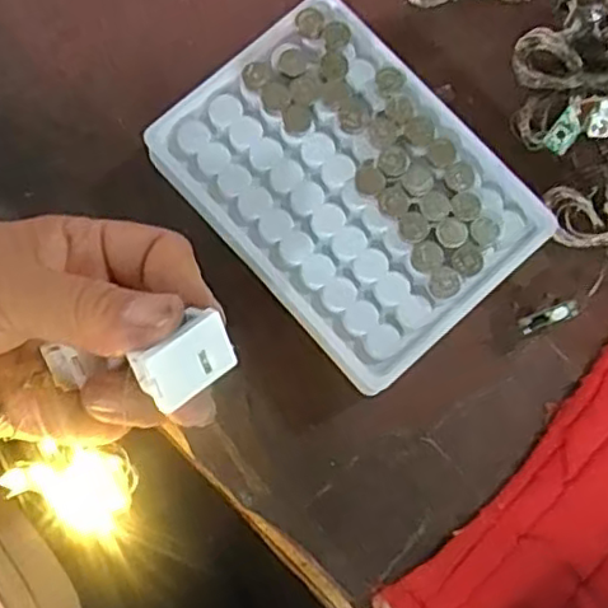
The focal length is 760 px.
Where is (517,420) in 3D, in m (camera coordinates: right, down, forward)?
(0.082, 0.045, 0.296)

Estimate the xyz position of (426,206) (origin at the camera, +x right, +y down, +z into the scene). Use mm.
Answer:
(45, -36, 279)

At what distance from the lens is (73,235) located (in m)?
0.248

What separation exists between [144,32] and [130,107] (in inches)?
1.37

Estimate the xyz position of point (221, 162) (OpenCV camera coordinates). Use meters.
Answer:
(-0.031, -0.054, 0.287)

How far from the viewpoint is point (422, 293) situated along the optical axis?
0.281 meters

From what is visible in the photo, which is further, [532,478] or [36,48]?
[36,48]

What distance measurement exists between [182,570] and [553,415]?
7.49 inches

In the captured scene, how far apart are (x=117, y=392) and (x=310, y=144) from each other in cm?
12.2

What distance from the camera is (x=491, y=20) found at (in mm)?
324

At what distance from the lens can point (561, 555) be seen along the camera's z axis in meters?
0.282

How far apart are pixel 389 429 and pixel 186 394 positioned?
0.355 ft

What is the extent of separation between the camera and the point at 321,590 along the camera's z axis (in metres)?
0.286

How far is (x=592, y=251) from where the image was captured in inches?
11.94

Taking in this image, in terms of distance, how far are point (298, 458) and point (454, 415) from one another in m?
0.063

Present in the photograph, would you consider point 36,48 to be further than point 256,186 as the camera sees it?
Yes

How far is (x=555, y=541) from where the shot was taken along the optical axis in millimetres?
283

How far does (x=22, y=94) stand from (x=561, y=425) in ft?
0.838

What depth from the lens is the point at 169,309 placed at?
0.203 meters

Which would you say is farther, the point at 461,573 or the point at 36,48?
the point at 36,48

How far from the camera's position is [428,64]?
0.328 m
